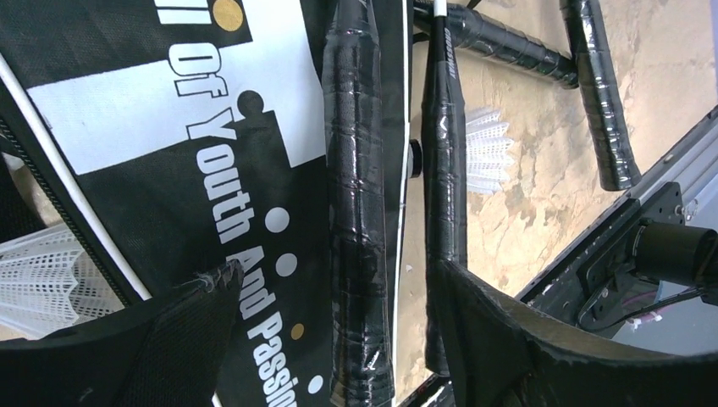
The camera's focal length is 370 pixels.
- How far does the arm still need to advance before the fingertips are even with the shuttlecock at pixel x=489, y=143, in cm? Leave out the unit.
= 10
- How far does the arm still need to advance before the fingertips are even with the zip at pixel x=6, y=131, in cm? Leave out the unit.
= 1
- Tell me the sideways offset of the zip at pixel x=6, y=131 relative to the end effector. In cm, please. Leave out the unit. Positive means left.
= +10
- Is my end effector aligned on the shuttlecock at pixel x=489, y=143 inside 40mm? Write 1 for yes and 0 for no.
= 0
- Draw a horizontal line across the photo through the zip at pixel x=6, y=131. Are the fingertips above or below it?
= below
